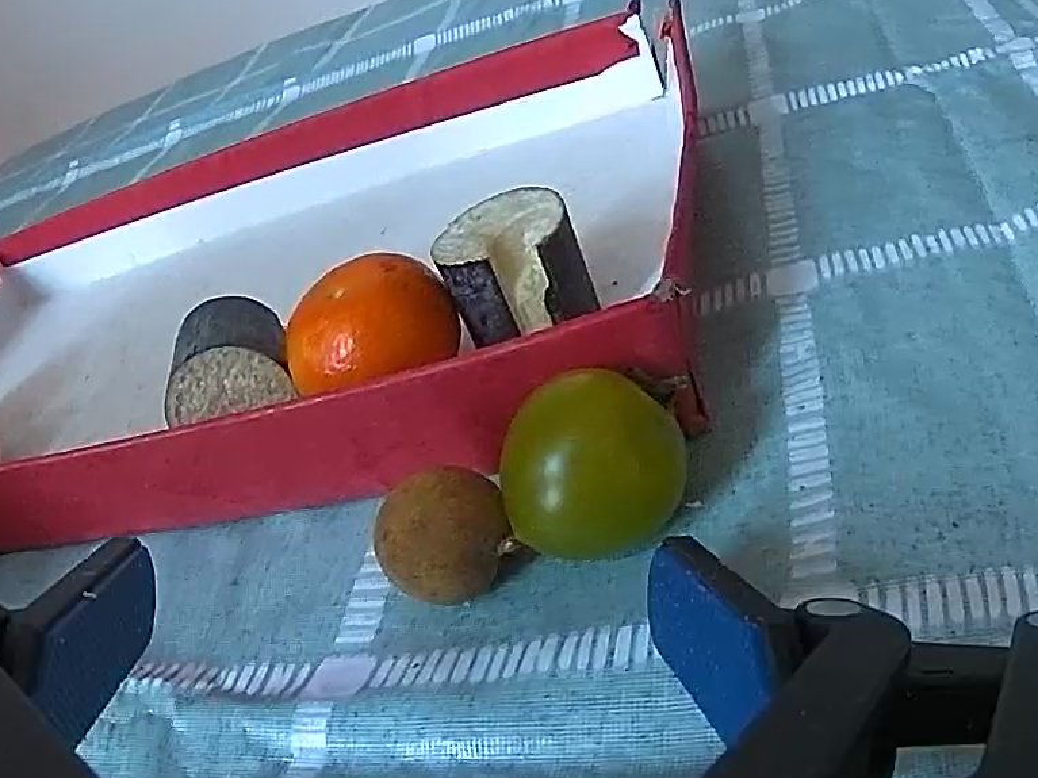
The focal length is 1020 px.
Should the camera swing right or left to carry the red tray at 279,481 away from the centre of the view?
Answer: Right
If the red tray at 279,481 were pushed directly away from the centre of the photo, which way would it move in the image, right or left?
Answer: Left
